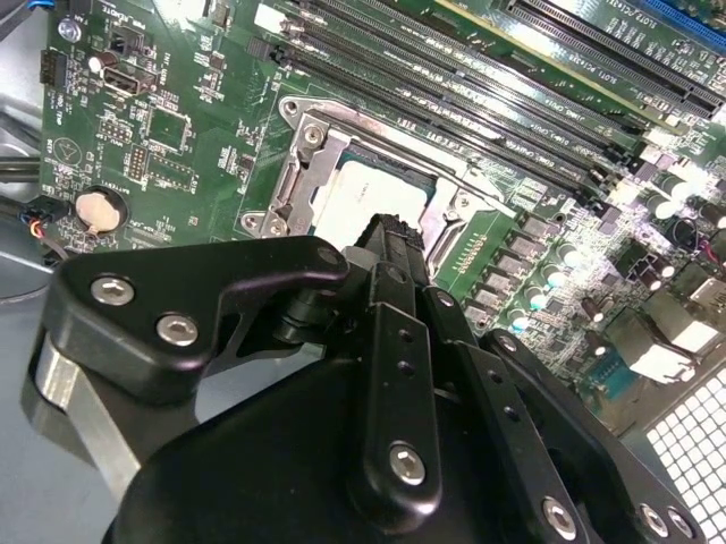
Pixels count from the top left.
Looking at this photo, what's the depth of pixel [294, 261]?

10.0 centimetres

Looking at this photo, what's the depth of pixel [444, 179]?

18.8 centimetres

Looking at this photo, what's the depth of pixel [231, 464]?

5.9 centimetres

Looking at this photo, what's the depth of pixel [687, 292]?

20.2 centimetres

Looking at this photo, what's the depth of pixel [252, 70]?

17.5 centimetres

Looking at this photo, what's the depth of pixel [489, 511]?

6.9 centimetres

